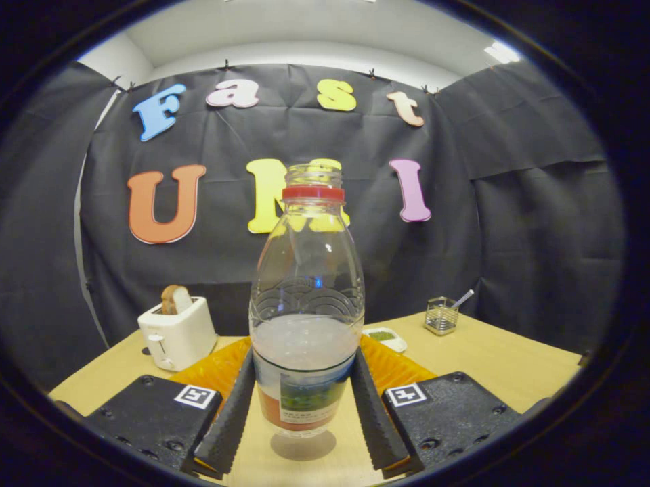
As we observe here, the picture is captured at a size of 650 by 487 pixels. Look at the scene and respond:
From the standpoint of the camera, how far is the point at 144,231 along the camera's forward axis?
1.869 ft

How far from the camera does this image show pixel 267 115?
2.422ft

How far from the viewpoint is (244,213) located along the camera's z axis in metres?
0.675

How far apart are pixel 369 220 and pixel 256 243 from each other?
1.315 ft

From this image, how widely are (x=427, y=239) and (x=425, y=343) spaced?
20.27 inches

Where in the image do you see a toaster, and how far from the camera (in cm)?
[177, 333], 34.2 cm

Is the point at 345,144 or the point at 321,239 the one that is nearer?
the point at 321,239

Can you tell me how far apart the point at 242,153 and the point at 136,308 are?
75.8 cm

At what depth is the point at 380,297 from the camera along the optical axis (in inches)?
30.96

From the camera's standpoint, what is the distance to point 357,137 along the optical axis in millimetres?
838

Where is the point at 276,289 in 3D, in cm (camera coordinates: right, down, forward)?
(-2.1, 2.3, 9.3)

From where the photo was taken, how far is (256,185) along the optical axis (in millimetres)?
697

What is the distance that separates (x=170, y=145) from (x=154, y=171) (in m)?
0.136

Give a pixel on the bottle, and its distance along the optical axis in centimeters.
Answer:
[306, 318], 9.0 centimeters

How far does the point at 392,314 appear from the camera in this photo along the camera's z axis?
0.798m

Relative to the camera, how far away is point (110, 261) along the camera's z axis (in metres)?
0.515

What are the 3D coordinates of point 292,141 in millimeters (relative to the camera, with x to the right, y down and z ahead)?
(-112, -450, 757)

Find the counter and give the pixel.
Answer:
(491, 358)

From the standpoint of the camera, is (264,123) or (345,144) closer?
(264,123)

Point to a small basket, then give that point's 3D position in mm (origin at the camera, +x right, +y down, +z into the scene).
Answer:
[441,316], at (343, 233, 545)

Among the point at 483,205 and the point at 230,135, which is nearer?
the point at 230,135

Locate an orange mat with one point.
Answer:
[214, 368]
